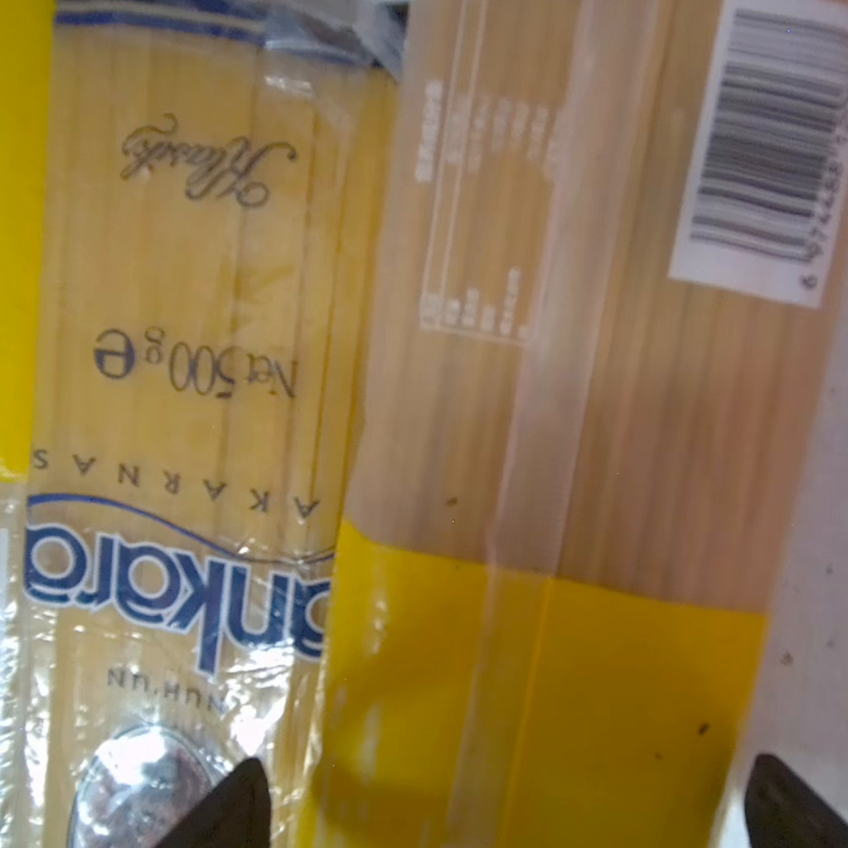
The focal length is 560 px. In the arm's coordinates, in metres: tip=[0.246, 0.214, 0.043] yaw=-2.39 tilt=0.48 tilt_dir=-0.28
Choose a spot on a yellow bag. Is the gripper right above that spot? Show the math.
Yellow bag: pixel (535, 491)
Going straight down, the gripper lands at: (494, 784)
Offset right in the picture ≈ 0.008 m
Offset up in the picture ≈ 0.048 m
Picture right, in the arm's axes = (cos(yaw), sin(yaw)) = (cos(-2.39), sin(-2.39)) = (-0.731, -0.683)
Picture up, in the arm's axes = (-sin(yaw), cos(yaw)) = (0.683, -0.731)
Move = offset right · picture right + offset up · picture up = 0.008 · (-0.731, -0.683) + 0.048 · (0.683, -0.731) = (0.027, -0.041) m
New position = tip + move = (0.246, 0.214) + (0.027, -0.041) = (0.273, 0.173) m
Distance to move = √(0.027² + (-0.041)²) = 0.049 m
Lined up (within 0.02 m)? 0.049 ≥ 0.02, so no
